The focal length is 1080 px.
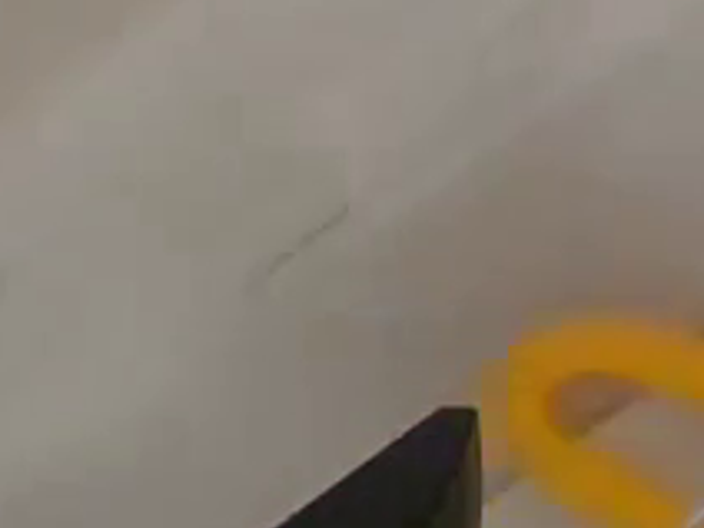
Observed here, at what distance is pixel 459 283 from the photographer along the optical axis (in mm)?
183

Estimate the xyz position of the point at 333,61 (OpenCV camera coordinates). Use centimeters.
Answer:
(-0.2, -3.3, 18.0)

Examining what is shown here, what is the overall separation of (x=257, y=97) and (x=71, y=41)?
0.099 feet

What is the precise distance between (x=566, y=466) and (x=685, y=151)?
0.191ft

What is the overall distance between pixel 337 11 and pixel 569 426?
0.261ft

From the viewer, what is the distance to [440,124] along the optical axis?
0.589ft

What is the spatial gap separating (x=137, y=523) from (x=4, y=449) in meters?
0.025

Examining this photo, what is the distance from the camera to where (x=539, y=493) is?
187 mm

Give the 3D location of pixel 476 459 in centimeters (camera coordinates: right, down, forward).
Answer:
(1.2, 1.8, 9.9)

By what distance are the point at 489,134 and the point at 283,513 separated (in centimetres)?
7.4

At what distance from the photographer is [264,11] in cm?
18.0

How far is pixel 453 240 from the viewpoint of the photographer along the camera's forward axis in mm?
182

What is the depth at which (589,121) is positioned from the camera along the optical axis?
0.580 feet

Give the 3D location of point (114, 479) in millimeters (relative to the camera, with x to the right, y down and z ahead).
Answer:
(-39, 37, 194)

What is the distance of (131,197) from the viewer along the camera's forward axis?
18.6 centimetres

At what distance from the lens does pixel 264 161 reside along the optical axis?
183mm

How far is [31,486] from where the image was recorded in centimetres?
19.5

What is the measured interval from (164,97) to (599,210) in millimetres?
73
